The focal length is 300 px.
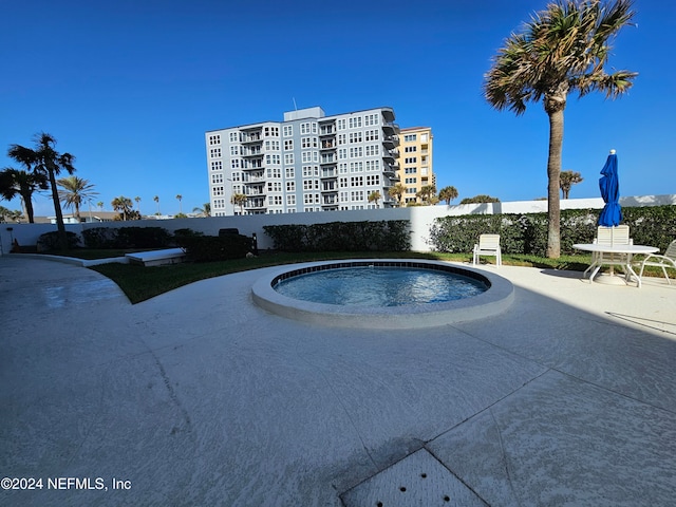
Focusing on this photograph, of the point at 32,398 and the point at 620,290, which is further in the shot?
the point at 620,290

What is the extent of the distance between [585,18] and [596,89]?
2017mm

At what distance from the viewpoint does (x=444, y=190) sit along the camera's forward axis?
57812mm

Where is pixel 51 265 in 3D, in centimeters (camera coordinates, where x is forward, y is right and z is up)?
(1213, -1175, -50)

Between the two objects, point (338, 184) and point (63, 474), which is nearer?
point (63, 474)

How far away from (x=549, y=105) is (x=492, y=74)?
6.33ft

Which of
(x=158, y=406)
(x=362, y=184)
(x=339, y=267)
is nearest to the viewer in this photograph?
(x=158, y=406)

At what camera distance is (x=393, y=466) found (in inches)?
70.5

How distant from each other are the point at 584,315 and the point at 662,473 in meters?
3.24

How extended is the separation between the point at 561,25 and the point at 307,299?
9768 mm

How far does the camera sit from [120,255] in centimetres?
1430

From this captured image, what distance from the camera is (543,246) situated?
33.6ft

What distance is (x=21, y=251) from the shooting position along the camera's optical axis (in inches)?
743

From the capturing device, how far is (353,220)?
14.3 m

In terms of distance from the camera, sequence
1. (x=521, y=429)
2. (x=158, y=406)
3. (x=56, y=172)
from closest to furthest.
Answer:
1. (x=521, y=429)
2. (x=158, y=406)
3. (x=56, y=172)

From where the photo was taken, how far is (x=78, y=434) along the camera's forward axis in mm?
2186

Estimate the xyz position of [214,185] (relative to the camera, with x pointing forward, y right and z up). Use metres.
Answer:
(54.75, -22.74, 12.59)

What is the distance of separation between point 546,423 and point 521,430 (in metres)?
0.24

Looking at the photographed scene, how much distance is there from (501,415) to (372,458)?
107cm

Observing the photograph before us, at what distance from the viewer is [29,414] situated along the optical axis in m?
2.44

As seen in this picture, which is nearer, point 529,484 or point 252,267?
point 529,484

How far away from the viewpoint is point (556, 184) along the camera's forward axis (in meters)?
9.21

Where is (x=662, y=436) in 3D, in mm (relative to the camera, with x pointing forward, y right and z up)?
(1960, 2149, -1213)
